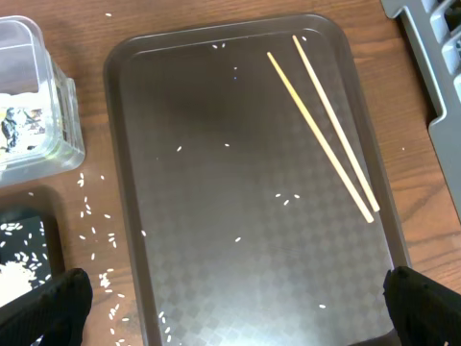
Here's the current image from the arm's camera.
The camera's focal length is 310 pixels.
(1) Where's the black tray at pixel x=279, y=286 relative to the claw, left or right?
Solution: Right.
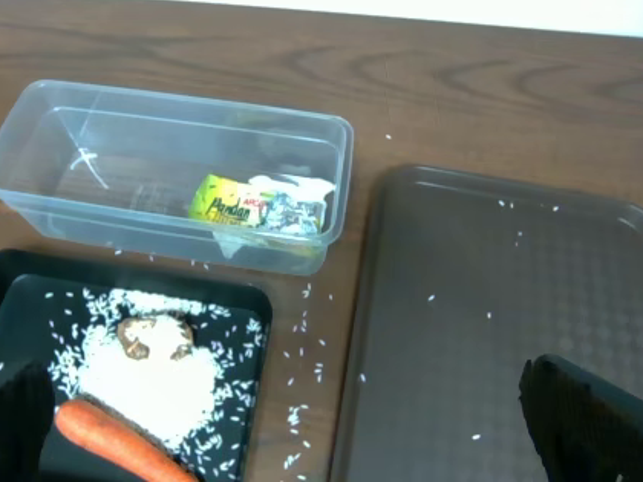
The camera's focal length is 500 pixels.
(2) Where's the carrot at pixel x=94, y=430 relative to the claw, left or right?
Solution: Left.
